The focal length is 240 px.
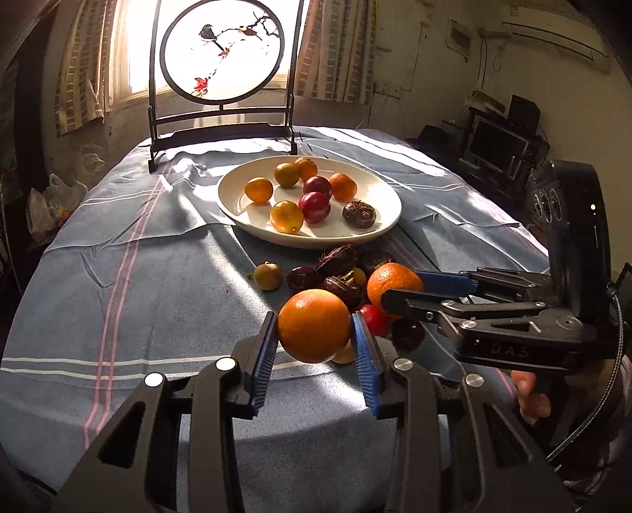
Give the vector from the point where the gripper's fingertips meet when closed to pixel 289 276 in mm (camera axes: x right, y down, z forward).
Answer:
(-20, -19, 80)

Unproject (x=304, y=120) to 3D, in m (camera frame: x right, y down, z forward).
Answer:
(-0.047, -0.731, 1.140)

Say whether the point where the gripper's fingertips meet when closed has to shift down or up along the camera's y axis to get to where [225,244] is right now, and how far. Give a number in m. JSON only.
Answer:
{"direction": "up", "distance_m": 0.050}

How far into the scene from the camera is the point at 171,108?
89.3 centimetres

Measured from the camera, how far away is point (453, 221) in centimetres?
37.9

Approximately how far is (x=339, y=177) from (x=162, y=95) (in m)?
1.165

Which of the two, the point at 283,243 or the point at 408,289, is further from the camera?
the point at 283,243

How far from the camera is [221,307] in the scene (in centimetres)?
19.9

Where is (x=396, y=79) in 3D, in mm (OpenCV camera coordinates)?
(515, -1110, 1139)

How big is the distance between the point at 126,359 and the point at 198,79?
1.846 feet

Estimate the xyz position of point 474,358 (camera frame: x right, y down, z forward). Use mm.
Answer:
(75, 46, 88)

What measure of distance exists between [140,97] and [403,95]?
152.8 centimetres

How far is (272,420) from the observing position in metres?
0.125

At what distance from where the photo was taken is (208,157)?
1.581ft

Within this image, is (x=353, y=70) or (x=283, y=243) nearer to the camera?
(x=283, y=243)

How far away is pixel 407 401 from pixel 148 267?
26.4 centimetres

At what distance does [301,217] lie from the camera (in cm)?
26.5

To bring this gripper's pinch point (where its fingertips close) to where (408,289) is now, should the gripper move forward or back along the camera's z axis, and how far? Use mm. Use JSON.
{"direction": "forward", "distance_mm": 19}

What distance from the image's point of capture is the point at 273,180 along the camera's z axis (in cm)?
38.3

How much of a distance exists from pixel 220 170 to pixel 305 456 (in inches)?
18.48

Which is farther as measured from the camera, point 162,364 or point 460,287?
point 460,287

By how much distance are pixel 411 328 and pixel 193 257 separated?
227 mm

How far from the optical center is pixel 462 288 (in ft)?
0.548

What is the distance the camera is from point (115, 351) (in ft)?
0.467

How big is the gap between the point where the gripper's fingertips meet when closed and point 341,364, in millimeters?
64

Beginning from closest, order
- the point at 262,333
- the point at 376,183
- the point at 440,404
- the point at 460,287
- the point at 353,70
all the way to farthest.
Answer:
the point at 440,404, the point at 262,333, the point at 460,287, the point at 376,183, the point at 353,70

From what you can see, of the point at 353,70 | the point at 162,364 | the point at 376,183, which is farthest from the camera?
the point at 353,70
